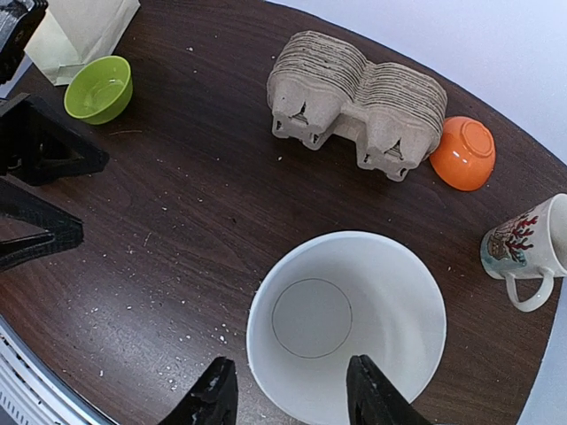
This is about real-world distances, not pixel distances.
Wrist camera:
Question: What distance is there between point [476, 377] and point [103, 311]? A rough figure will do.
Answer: about 0.50 m

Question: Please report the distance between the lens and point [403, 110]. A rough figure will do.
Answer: about 0.29 m

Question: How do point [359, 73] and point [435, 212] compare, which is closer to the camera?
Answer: point [359, 73]

